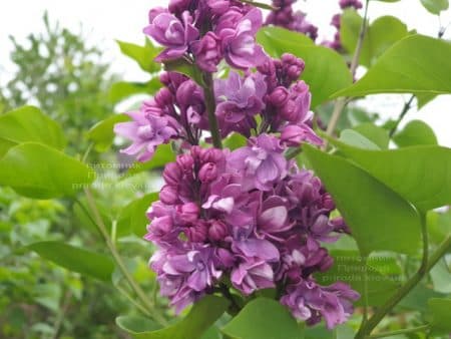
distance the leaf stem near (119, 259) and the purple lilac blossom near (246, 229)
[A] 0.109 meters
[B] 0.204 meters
A
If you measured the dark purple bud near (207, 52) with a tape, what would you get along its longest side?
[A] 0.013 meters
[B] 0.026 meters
A
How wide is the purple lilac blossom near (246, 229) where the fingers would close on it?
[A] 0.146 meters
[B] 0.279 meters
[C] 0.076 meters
C
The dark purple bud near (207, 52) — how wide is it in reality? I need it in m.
0.009 meters
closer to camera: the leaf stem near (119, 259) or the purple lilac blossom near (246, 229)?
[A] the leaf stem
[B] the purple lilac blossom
B
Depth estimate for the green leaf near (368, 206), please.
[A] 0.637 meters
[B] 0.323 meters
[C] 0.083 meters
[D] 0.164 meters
B
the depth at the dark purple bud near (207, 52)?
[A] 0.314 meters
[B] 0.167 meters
A
